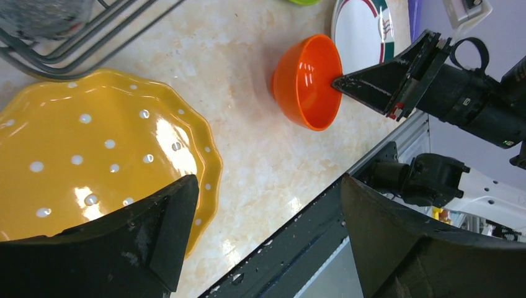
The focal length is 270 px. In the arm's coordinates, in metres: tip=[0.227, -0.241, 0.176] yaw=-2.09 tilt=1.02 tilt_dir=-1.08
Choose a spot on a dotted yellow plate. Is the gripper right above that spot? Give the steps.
Dotted yellow plate: pixel (105, 136)
Where the gripper would land: (167, 161)
Gap right in the image: about -0.053 m
Gap up in the image: about 0.025 m
Image right, in the arm's axes = (cos(yaw), sin(yaw)) = (cos(-2.09), sin(-2.09)) = (-0.496, -0.868)
Image up, in the arm's axes = (-sin(yaw), cos(yaw)) = (0.868, -0.496)
Move = gap right * image right + gap up * image up = -0.053 * (-0.496, -0.868) + 0.025 * (0.868, -0.496) = (0.048, 0.034) m
Goal = tip + move = (0.227, -0.241) + (0.048, 0.034) = (0.275, -0.207) m
Distance to move = sqrt(0.048^2 + 0.034^2) = 0.059 m
Lined up (within 0.02 m)? 0.059 >= 0.02, so no
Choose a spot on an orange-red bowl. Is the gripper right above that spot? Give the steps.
Orange-red bowl: pixel (307, 99)
Where the gripper would land: (167, 161)
Gap right in the image: about 0.178 m
Gap up in the image: about 0.072 m
Image right, in the arm's axes = (cos(yaw), sin(yaw)) = (cos(-2.09), sin(-2.09)) = (-0.496, -0.868)
Image up, in the arm's axes = (-sin(yaw), cos(yaw)) = (0.868, -0.496)
Move = gap right * image right + gap up * image up = 0.178 * (-0.496, -0.868) + 0.072 * (0.868, -0.496) = (-0.026, -0.190) m
Goal = tip + move = (0.227, -0.241) + (-0.026, -0.190) = (0.201, -0.431) m
Distance to move = sqrt((-0.026)^2 + (-0.190)^2) = 0.192 m
Lined up (within 0.02 m)? 0.192 >= 0.02, so no
